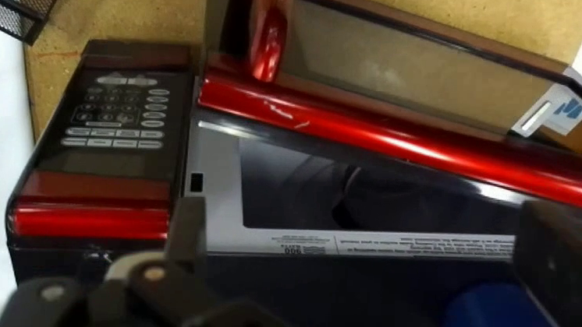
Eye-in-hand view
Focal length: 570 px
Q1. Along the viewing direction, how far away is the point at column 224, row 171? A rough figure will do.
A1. 48 centimetres

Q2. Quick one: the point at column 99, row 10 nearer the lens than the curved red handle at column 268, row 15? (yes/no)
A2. no

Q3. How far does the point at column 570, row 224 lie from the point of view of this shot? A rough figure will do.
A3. 15 centimetres

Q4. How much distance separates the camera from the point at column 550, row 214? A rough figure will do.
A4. 15 centimetres

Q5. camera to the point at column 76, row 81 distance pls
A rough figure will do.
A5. 47 centimetres

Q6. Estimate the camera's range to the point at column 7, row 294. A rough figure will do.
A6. 74 centimetres

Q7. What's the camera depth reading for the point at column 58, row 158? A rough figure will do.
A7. 37 centimetres

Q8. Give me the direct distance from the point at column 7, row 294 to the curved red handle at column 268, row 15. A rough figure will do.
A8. 62 centimetres

